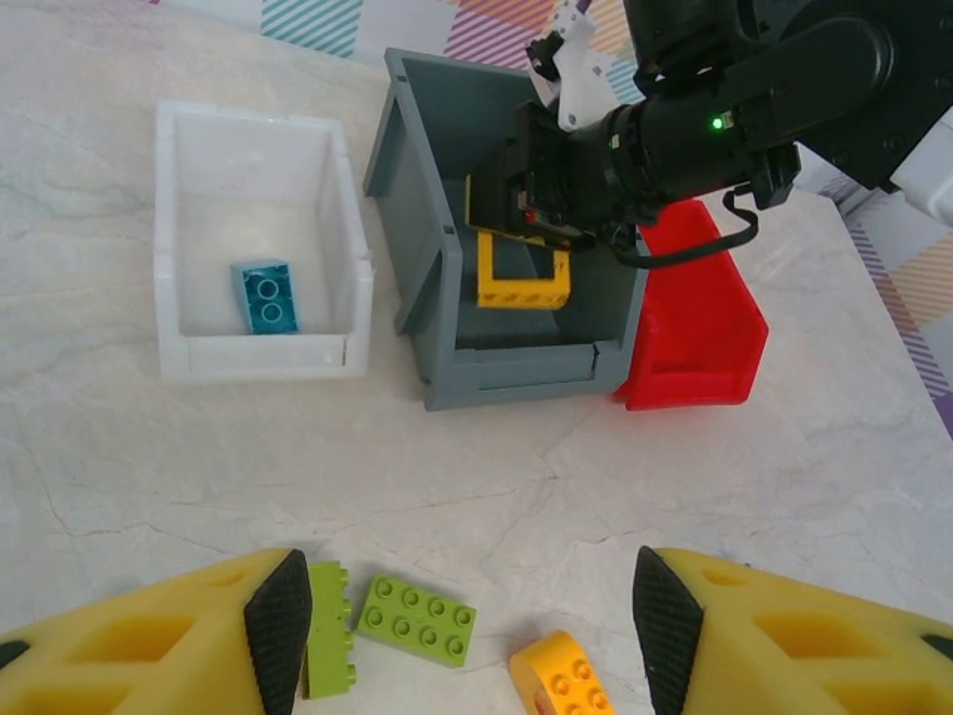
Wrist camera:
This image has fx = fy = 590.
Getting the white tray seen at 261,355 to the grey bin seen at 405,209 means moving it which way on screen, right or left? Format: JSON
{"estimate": "right"}
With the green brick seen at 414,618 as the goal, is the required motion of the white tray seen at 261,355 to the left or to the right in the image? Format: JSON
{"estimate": "right"}
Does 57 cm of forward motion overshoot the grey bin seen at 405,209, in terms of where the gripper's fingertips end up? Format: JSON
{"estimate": true}
